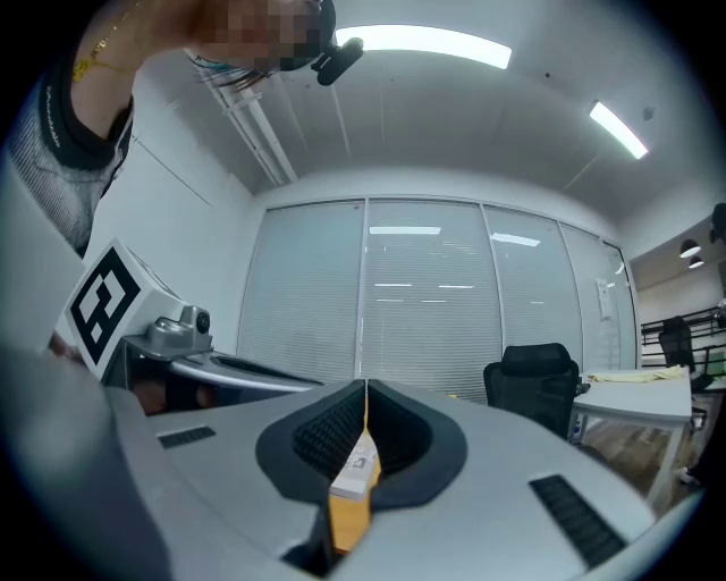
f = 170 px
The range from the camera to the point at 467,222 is 1.4 m.
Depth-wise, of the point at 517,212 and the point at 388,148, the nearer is the point at 517,212.
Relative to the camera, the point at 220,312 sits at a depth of 1.2 m.
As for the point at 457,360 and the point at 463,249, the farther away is the point at 463,249.
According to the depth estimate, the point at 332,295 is 1.3 m from the camera.
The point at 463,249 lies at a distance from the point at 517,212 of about 0.9 m.
